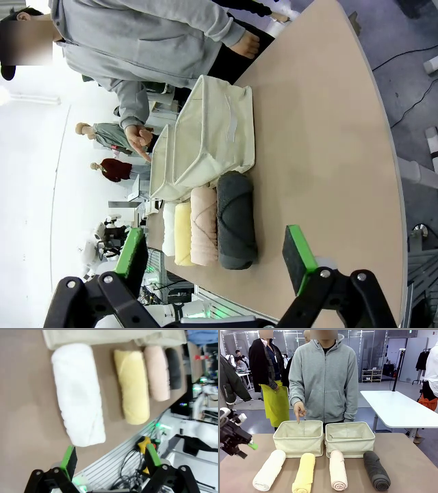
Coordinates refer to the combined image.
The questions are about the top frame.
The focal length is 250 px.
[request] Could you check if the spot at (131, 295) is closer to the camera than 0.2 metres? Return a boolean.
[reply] true
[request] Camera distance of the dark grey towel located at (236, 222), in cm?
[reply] approx. 49 centimetres
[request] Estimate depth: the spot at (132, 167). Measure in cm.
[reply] approx. 501 centimetres
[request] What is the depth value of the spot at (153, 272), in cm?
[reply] approx. 218 centimetres
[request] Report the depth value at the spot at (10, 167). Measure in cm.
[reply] approx. 384 centimetres
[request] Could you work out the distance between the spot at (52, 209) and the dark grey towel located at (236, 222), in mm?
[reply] approx. 5007 millimetres
